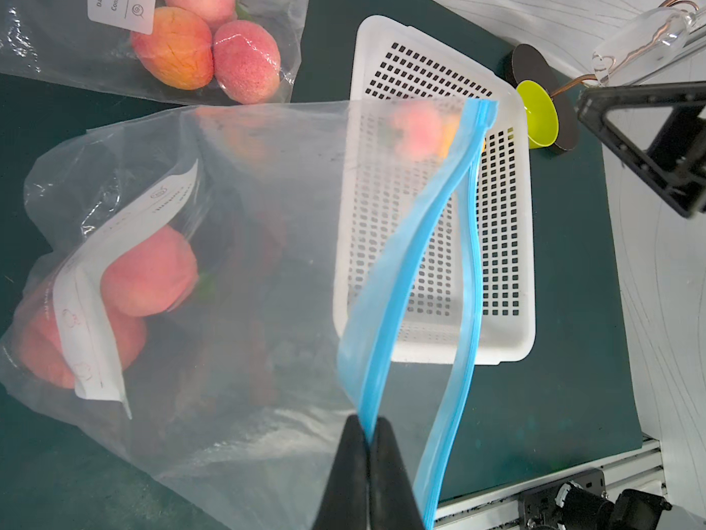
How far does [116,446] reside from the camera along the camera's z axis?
0.32 metres

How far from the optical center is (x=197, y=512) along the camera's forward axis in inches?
13.31

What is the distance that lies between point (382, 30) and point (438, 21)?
0.916ft

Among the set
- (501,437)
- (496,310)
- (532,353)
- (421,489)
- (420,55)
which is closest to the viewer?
(421,489)

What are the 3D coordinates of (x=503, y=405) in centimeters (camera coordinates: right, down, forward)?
(22.7, 19.5, 50.9)

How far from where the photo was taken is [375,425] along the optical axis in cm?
8.9

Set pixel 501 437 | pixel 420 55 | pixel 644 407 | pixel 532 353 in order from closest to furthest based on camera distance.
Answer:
1. pixel 420 55
2. pixel 501 437
3. pixel 532 353
4. pixel 644 407

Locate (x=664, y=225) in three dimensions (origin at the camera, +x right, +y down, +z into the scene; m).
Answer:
(0.648, -0.078, 0.666)

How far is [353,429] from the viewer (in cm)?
8.9

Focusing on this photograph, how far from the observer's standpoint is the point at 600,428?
597 millimetres

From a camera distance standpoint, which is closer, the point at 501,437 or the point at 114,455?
the point at 114,455

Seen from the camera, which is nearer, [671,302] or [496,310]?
[496,310]

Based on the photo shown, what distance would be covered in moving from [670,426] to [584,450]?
23.4 centimetres

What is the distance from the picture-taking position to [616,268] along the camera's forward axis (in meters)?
0.69

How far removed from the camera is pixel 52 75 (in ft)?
1.05

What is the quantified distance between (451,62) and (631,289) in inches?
25.73

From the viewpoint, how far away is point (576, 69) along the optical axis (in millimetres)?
725

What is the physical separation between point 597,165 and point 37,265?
3.006 feet

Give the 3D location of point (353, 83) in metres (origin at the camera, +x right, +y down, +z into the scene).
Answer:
(0.001, -0.176, 0.344)

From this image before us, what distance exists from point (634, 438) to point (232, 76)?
869 millimetres

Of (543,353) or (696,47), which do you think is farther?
(696,47)

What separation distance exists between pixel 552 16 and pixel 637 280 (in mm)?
540

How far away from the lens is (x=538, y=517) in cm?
49.7
